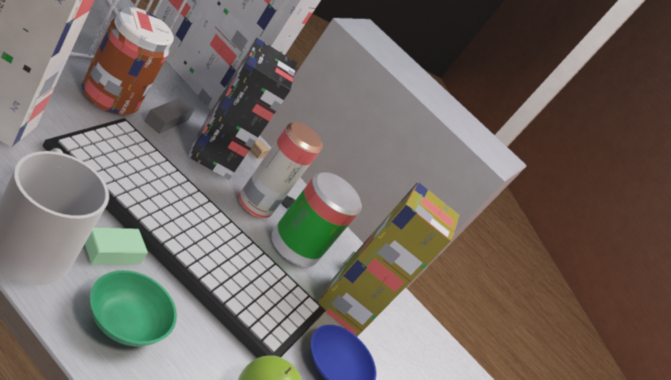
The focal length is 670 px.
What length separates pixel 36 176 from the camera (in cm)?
62.9

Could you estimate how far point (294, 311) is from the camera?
77.4 cm

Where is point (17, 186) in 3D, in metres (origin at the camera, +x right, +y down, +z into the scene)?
(-0.271, -0.003, 0.566)

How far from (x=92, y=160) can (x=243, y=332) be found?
26.3 centimetres

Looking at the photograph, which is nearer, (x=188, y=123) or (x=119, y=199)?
(x=119, y=199)

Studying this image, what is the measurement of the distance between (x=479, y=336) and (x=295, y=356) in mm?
1793

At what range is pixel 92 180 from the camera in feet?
2.082

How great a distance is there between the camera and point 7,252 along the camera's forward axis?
59.3 centimetres

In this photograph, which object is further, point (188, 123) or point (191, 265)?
point (188, 123)

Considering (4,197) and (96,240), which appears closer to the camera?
(4,197)

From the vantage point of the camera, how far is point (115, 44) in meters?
0.815

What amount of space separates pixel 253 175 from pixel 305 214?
99mm

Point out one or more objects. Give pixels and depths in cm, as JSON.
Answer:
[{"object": "can", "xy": [280, 169], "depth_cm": 84.4}, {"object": "bowl", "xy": [132, 308], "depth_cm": 65.9}, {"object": "jar", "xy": [127, 61], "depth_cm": 82.2}, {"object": "box", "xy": [389, 259], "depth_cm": 77.6}]

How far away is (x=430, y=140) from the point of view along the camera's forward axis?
192.4 cm

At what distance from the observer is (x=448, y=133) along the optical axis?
189.2cm

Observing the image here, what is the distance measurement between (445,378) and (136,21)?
60.4 cm

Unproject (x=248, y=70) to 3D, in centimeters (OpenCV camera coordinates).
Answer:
(-10.7, -14.9, 82.5)

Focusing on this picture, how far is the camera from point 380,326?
0.877m
